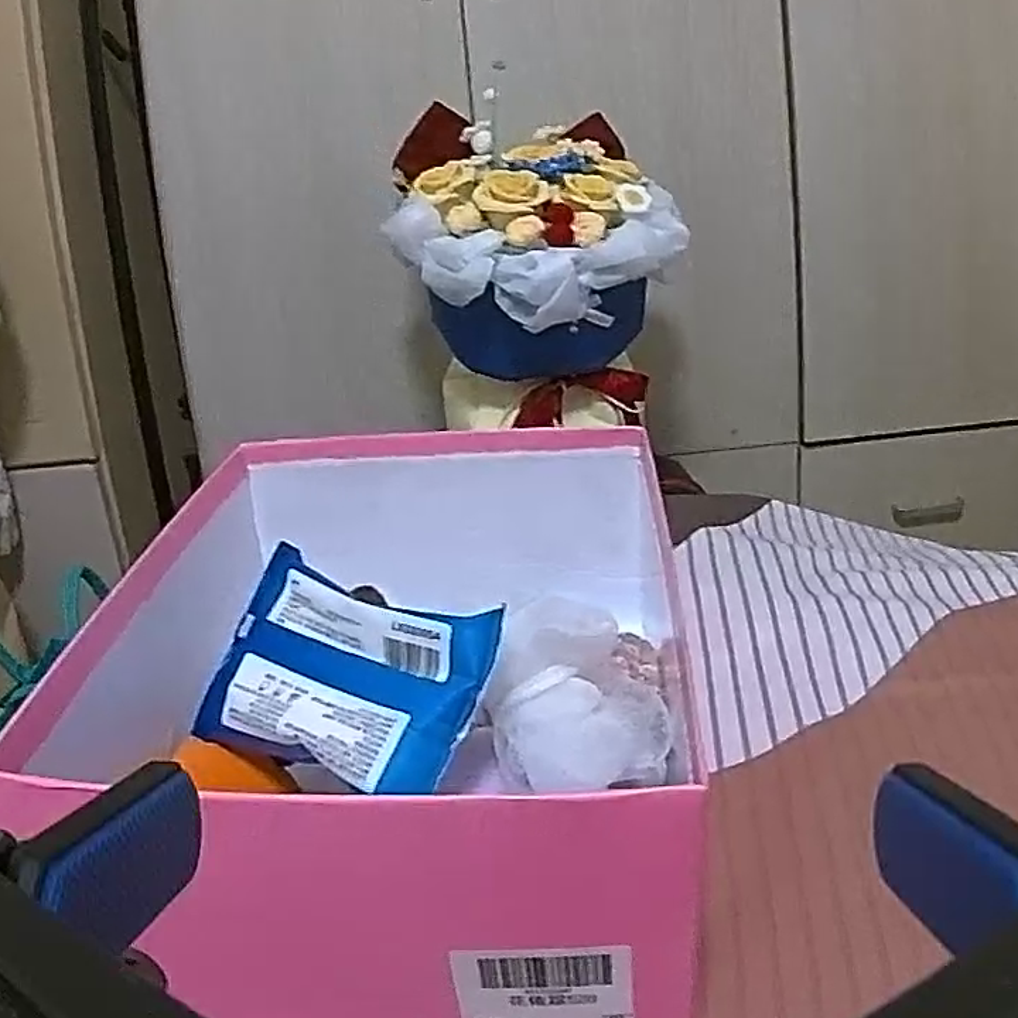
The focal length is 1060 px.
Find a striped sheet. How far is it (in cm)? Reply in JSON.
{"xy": [809, 607], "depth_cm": 54.3}
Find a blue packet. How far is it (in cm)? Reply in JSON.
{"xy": [345, 683], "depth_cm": 36.8}
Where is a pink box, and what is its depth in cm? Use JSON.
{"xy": [338, 926], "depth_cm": 27.4}
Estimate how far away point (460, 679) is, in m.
0.347
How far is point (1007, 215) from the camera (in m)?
1.158
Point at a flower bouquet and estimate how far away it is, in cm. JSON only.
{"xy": [557, 224], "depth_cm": 87.8}
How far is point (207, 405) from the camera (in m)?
1.177
